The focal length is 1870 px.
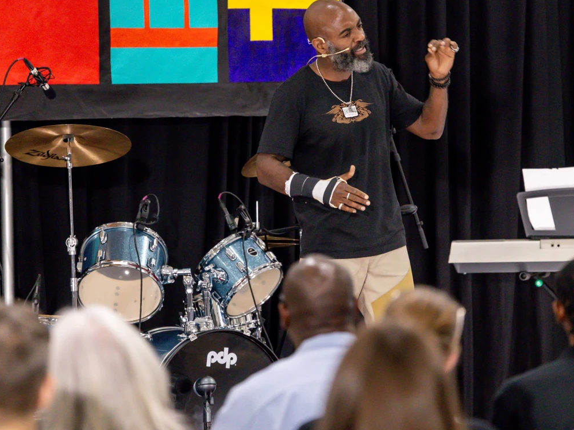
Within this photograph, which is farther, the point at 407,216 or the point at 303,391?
the point at 407,216

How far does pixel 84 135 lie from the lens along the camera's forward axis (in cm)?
903

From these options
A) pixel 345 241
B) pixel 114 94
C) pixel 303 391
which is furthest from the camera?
pixel 114 94

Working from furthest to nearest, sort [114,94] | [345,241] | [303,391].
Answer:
[114,94], [345,241], [303,391]

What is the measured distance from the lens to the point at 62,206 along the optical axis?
10152 mm

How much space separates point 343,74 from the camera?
7960 mm

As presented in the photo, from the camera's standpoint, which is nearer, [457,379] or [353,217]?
[353,217]

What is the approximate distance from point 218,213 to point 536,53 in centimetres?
203

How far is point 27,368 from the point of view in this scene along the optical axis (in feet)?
9.46

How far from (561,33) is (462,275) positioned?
5.09 feet

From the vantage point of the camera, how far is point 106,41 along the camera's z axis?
374 inches

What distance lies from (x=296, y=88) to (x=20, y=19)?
6.69ft

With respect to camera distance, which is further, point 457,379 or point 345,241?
point 457,379

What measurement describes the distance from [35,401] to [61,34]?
6.67 m

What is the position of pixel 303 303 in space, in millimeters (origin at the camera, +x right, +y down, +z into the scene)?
(39, 207, 4388)

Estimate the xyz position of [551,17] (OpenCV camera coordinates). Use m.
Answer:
(1.51, -1.13, 10.70)

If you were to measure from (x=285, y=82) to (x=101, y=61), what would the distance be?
6.06 ft

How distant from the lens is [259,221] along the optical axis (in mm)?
10291

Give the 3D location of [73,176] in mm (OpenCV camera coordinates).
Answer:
(-1153, -208, 10126)

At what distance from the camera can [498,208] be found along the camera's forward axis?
419 inches

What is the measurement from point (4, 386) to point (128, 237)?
610cm

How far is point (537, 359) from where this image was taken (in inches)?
430

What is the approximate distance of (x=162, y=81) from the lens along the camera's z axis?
378 inches
